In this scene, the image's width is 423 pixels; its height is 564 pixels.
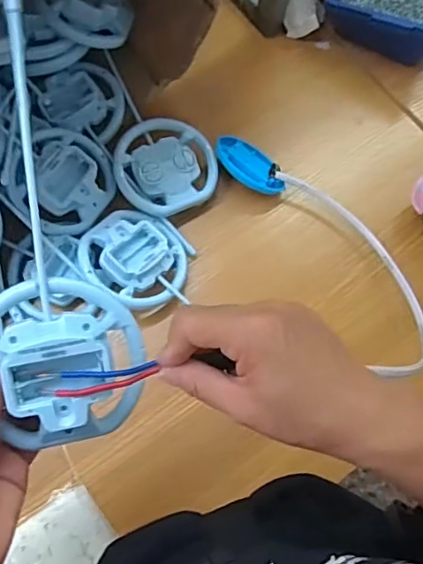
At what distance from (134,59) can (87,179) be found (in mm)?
145

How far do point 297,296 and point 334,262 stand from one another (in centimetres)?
5.4

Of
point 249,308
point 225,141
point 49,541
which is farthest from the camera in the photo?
point 225,141

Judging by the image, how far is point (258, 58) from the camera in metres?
0.66

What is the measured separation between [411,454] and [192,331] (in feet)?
0.40

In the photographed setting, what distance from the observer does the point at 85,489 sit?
48.5cm

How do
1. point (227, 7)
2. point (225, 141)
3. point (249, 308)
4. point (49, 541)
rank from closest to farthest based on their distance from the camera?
point (249, 308) → point (49, 541) → point (225, 141) → point (227, 7)

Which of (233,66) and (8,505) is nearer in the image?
(8,505)

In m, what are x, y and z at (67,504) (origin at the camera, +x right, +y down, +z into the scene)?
(-0.128, 0.197, 0.479)

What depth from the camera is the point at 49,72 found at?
22.62 inches

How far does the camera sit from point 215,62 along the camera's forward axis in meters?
0.66

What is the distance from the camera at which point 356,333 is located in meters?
0.55

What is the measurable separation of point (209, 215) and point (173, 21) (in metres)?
0.19

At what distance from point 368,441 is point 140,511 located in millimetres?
287

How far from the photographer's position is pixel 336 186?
630 mm

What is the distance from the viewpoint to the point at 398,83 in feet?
2.10

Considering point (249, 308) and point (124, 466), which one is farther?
point (124, 466)

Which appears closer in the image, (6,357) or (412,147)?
(6,357)

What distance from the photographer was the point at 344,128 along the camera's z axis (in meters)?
0.65

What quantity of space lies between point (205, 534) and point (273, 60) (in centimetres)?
53.0

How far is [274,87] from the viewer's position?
26.27 inches

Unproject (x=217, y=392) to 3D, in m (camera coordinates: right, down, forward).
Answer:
(0.003, 0.059, 0.294)

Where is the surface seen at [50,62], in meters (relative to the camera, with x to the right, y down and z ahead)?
(-0.163, -0.221, 0.569)
